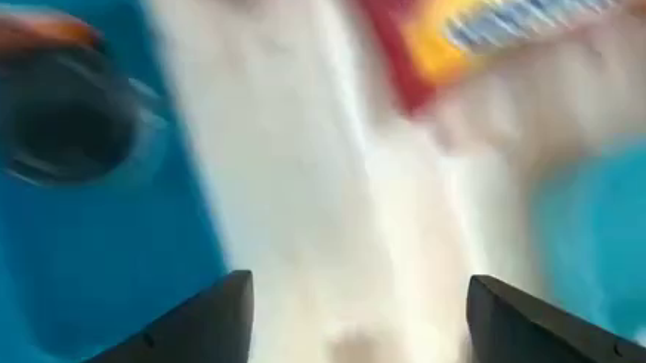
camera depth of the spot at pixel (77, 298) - 24.0cm
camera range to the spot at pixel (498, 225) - 26.6cm
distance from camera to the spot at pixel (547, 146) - 26.8cm
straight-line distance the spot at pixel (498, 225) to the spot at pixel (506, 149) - 4.2cm
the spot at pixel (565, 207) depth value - 26.9cm
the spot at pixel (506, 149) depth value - 26.6cm
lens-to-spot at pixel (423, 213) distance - 26.1cm
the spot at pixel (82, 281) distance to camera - 24.1cm
